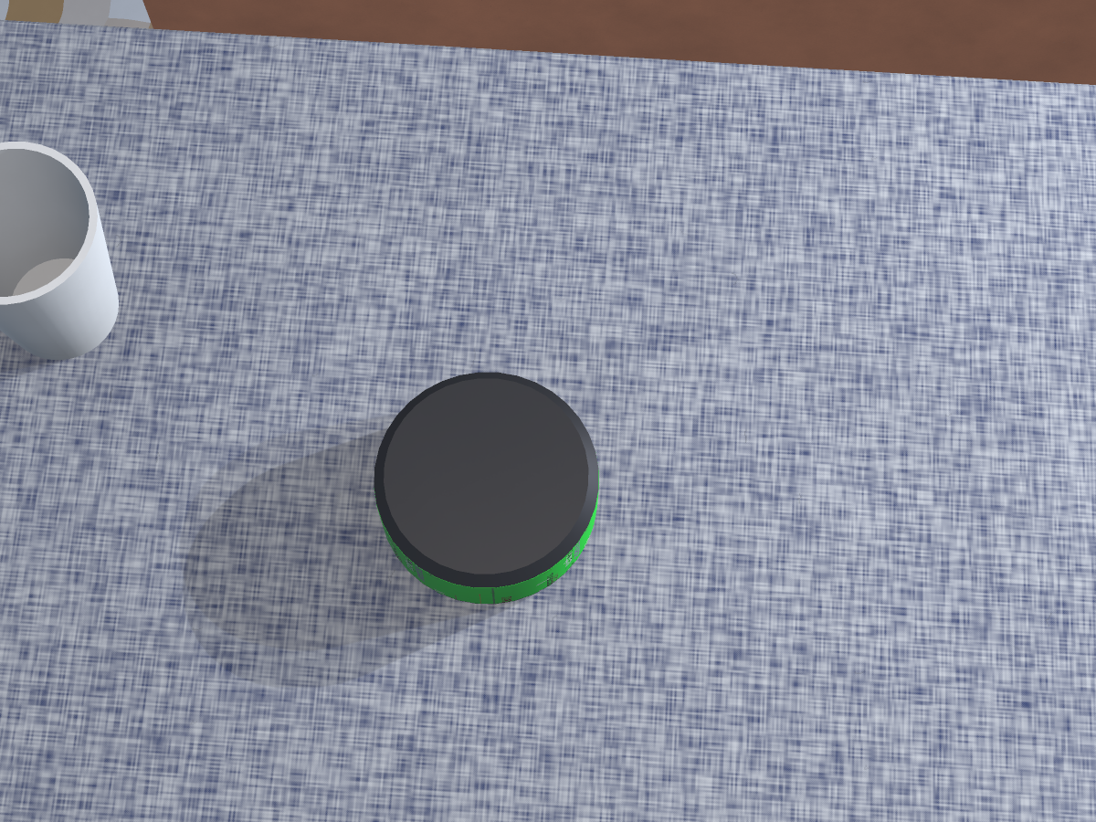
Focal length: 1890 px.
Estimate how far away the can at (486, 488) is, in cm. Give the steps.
Actual size ~ 8.7 cm
Edge pixels: (486, 373), (486, 603)
Size in the image = 603 - 373 = 230 px
Distance = focal length * actual size / size in the image = 1890 * 8.7 / 230 = 71.5 cm
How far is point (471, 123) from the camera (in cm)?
79.6
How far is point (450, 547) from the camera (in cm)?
70.0
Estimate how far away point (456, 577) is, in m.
0.698
